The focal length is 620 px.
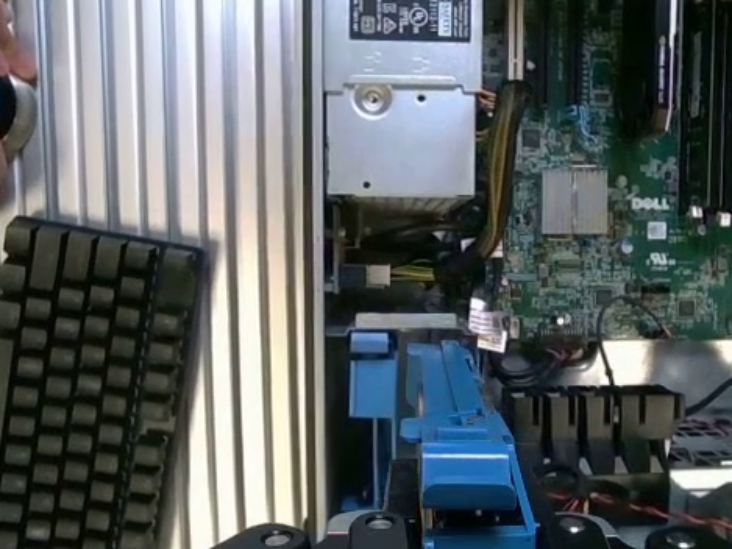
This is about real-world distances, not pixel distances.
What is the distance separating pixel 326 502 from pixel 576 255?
241 mm

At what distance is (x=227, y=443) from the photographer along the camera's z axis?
441mm

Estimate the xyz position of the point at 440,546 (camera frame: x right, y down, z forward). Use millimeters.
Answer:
(14, 49, 109)

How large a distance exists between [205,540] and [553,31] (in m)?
0.43

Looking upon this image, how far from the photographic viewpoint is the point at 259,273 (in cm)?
43.4

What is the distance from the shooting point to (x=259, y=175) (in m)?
0.43

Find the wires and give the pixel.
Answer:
(654,507)

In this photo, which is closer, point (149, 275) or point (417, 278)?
point (417, 278)

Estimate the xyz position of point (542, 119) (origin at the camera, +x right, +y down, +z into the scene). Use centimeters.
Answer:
(11.7, -10.3, 40.3)

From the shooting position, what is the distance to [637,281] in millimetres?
406

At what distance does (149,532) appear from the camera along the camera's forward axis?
412 millimetres

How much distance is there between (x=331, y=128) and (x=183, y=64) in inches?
8.62

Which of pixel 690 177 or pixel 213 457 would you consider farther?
pixel 213 457

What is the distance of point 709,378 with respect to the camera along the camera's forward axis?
0.42 meters

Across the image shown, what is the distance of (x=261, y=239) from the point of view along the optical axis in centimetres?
43.4

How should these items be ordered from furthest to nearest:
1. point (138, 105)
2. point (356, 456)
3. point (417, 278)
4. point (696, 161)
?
point (138, 105) > point (696, 161) > point (417, 278) > point (356, 456)

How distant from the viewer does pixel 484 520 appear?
0.375ft

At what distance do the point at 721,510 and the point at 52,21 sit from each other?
0.50m
